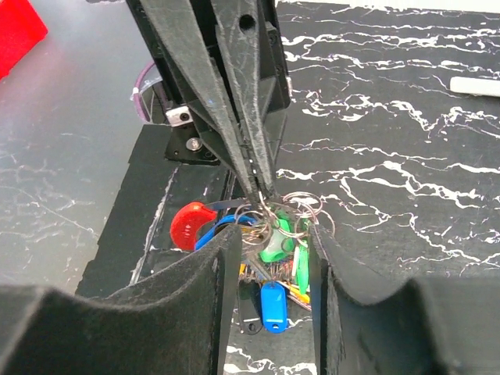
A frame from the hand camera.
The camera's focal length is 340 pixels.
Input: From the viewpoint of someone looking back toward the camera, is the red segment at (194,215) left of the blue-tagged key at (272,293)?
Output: no
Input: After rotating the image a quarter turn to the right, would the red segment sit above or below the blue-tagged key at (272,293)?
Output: above
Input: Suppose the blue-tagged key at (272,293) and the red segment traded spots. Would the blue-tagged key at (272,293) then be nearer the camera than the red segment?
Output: yes
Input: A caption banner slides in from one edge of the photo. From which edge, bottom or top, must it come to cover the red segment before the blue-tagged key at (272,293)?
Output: top
